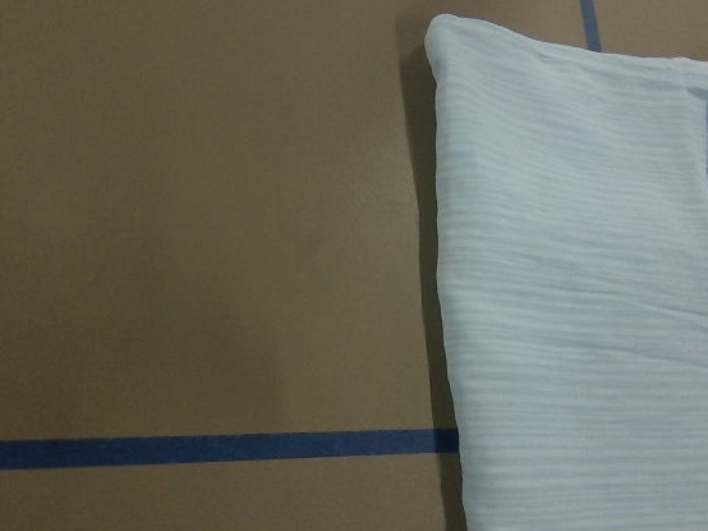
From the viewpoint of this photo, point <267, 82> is 281 mm away.
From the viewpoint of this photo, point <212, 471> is 227 mm away.
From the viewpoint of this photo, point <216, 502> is 224 mm away.
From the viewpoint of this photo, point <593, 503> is 266 mm away.
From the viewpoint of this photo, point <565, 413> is 273 mm away.
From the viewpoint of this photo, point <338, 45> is 299 mm away.
